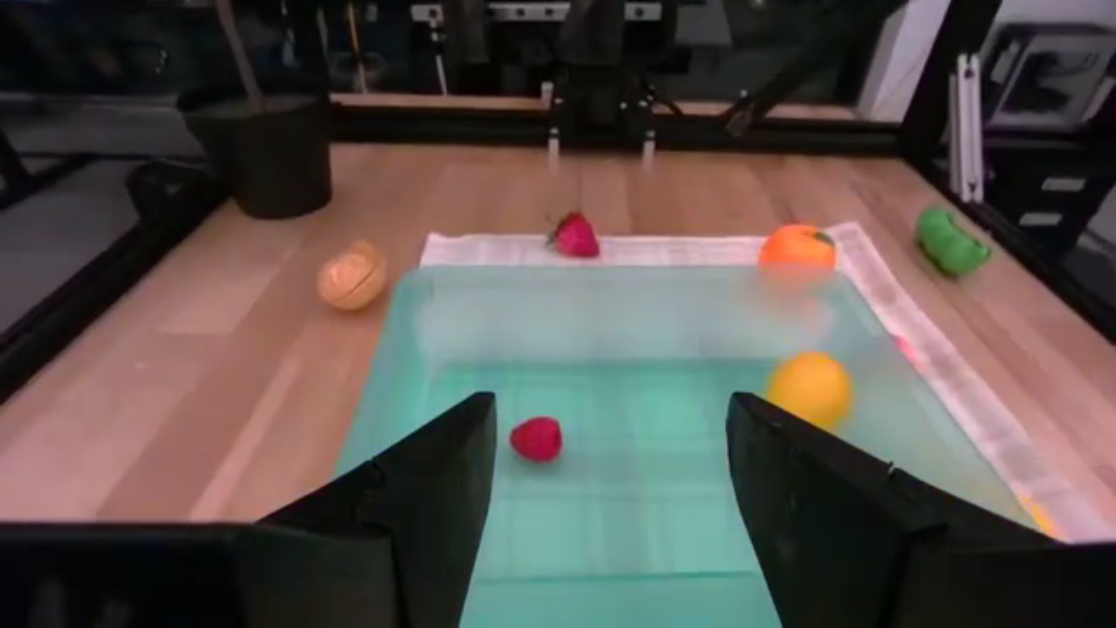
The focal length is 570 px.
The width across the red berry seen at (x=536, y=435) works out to 2.7 cm.
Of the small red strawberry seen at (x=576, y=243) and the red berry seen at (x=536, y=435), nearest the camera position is the red berry.
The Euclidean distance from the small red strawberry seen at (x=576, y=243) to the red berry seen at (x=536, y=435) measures 20.0 cm.
